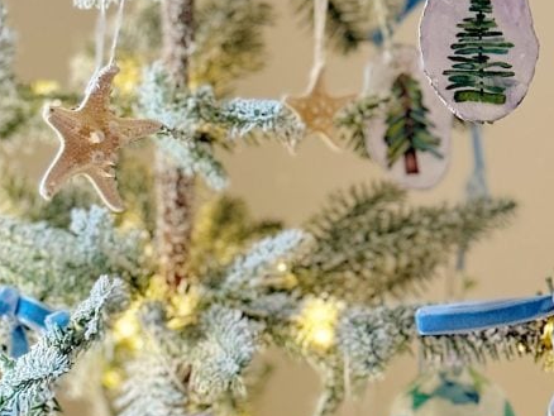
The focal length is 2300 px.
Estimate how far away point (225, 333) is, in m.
1.225
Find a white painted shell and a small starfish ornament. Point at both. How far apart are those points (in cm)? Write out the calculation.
White painted shell: pixel (480, 29), depth ≈ 107.6 cm
Small starfish ornament: pixel (92, 139), depth ≈ 113.7 cm
Gap across the image ≈ 19.1 cm
Depth gap = 113.7 - 107.6 = 6.1 cm
Total distance = √(gap across the image² + depth gap²) = √(19.1² + 6.1²) = 20.1 cm
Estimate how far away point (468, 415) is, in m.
1.311
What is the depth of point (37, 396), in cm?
110.1
